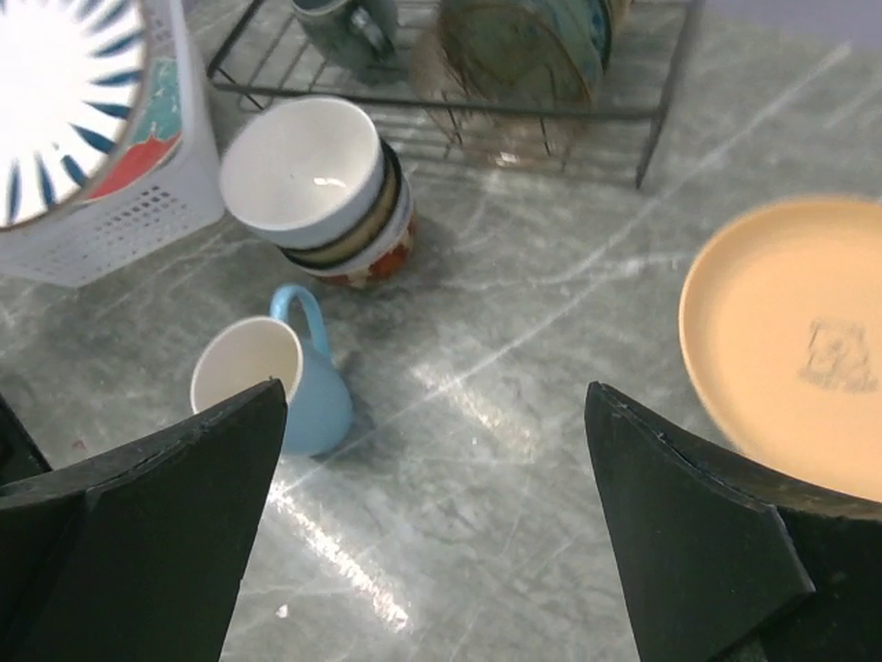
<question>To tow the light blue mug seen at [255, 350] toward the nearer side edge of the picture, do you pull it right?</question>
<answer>no</answer>
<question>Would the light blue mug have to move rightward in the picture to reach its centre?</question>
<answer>yes</answer>
